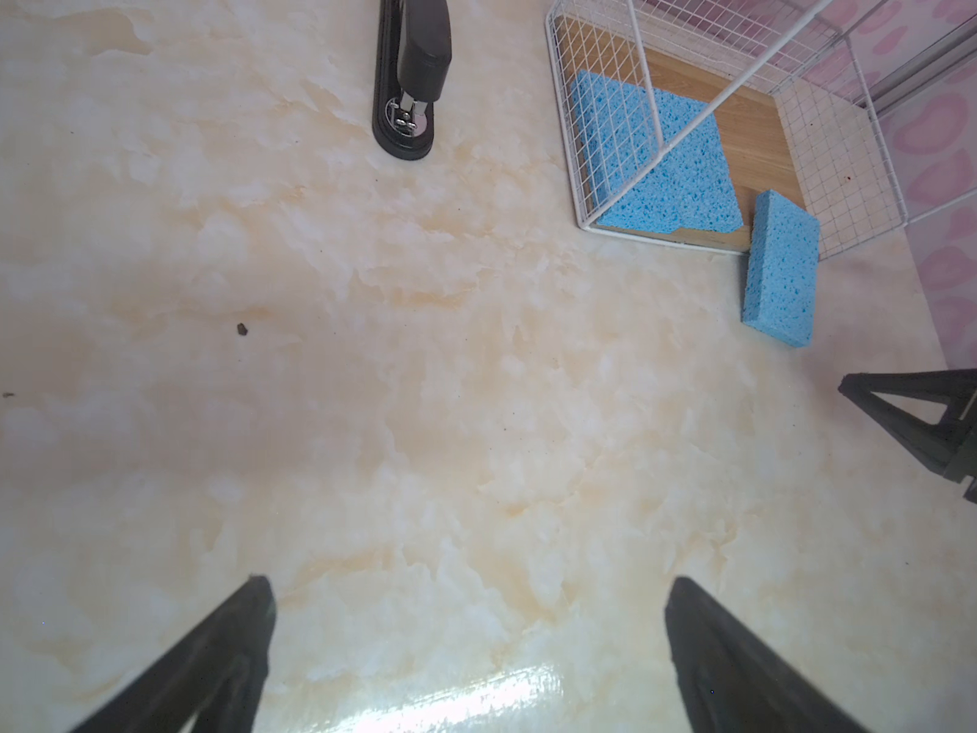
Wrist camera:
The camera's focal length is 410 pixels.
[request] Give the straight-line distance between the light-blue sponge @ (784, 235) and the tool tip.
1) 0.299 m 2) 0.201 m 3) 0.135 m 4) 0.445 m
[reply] 4
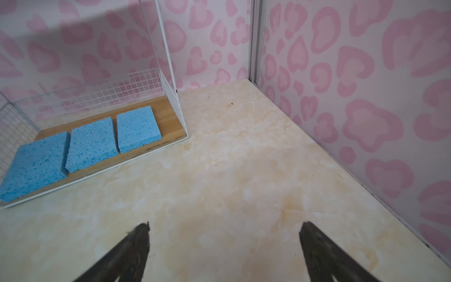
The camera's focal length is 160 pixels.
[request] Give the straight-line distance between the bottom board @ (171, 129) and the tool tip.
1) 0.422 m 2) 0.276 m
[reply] 2
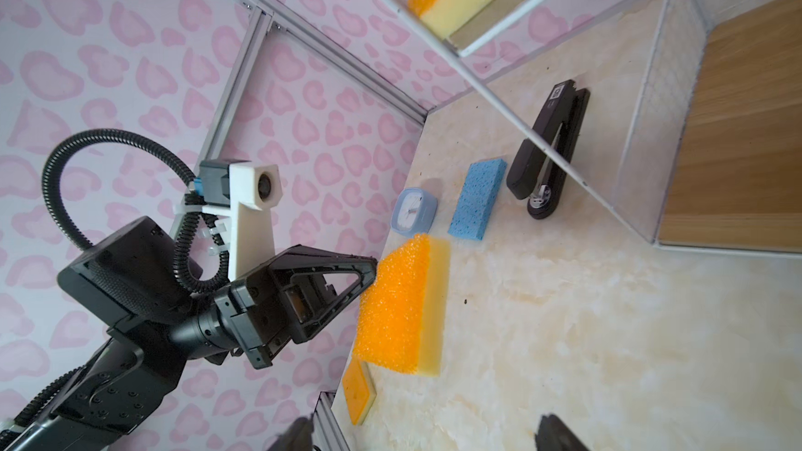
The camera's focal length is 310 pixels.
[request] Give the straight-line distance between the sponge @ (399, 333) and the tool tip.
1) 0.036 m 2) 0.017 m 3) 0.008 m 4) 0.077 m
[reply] 4
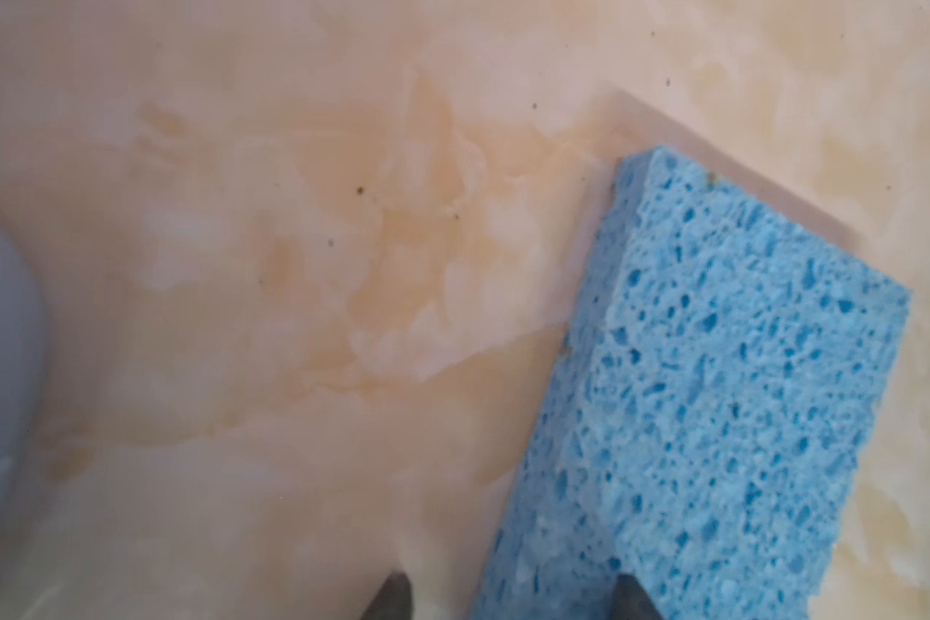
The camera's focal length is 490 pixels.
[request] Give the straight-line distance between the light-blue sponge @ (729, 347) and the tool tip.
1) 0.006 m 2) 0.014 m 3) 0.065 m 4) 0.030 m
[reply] 3
